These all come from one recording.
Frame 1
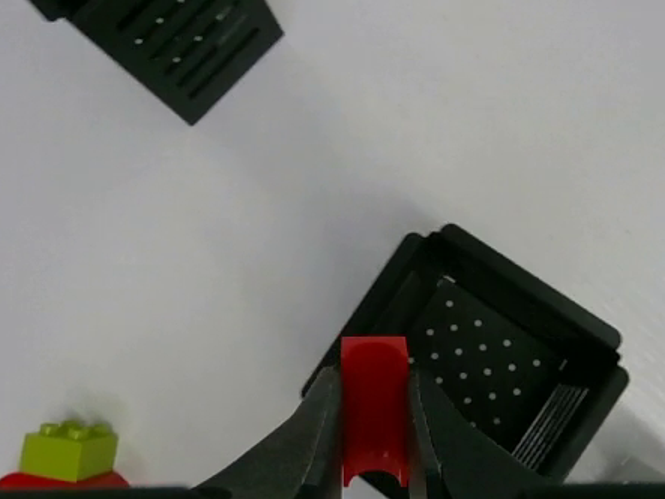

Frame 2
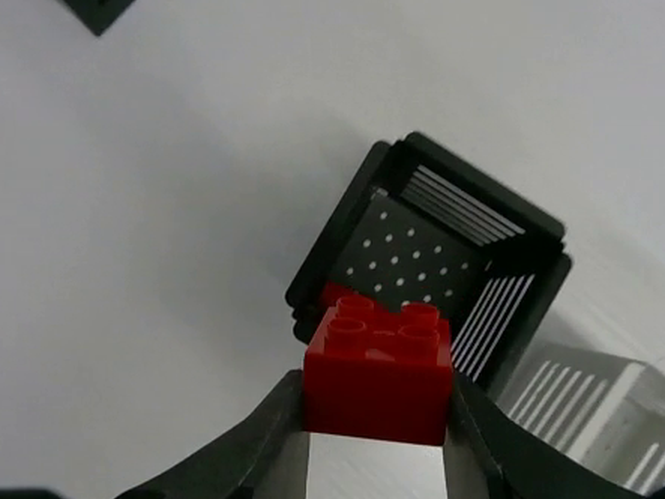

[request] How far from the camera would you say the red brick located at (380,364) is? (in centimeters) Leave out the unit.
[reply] 12.2
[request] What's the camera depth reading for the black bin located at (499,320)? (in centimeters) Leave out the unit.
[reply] 23.9
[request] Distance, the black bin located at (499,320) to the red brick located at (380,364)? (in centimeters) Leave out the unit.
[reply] 13.1
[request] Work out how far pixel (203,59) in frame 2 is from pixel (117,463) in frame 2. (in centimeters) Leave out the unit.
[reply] 21.7
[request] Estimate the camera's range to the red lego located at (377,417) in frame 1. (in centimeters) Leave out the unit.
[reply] 13.5
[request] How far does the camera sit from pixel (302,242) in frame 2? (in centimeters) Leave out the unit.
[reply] 31.9
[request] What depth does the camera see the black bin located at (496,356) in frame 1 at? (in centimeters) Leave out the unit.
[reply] 28.2
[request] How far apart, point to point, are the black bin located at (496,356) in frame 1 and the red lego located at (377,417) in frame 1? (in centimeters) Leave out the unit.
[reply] 16.4
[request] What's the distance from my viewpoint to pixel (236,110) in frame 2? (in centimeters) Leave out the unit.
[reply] 32.4
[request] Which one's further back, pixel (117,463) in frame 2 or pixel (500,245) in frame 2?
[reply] pixel (117,463) in frame 2
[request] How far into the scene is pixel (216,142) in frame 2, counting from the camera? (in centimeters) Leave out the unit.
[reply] 32.3
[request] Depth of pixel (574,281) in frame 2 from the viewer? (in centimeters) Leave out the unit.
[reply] 31.7
